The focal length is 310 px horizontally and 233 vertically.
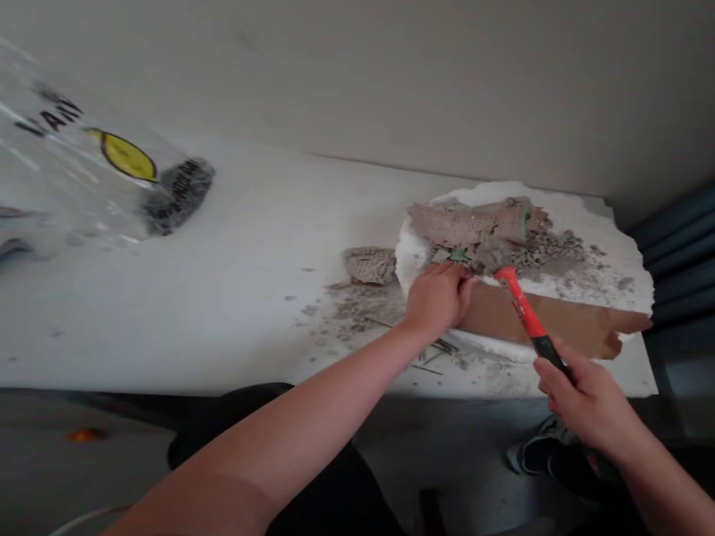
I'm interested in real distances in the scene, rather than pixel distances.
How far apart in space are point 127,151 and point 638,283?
81.0 cm

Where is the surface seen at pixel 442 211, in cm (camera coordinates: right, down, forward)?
(13.7, -12.2, 50.9)

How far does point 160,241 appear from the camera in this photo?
66.5 centimetres

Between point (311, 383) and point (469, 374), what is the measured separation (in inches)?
10.41

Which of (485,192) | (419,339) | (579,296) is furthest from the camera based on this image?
(485,192)

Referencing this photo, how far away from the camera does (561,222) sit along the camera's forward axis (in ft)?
1.615

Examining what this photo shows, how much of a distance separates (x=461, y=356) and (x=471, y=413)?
16.84 inches

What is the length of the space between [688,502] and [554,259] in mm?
398

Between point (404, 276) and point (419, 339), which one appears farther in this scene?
point (404, 276)

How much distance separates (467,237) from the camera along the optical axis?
17.87 inches

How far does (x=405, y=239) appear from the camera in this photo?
0.498 m

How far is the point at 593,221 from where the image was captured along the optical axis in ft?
1.608

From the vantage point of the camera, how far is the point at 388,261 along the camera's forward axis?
56.2 cm

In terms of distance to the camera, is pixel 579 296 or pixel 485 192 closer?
pixel 579 296

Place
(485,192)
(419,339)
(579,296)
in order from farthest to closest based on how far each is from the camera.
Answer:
(485,192) → (579,296) → (419,339)

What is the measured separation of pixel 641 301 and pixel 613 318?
11.4cm

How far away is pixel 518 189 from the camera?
21.27 inches

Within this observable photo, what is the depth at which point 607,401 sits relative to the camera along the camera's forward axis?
19.9 centimetres

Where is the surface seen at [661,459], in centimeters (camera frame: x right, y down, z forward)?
(22.3, 19.3, 16.2)

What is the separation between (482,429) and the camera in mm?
713

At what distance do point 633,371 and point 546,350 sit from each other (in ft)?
1.146

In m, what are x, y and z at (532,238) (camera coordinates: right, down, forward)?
(0.278, -0.068, 0.462)
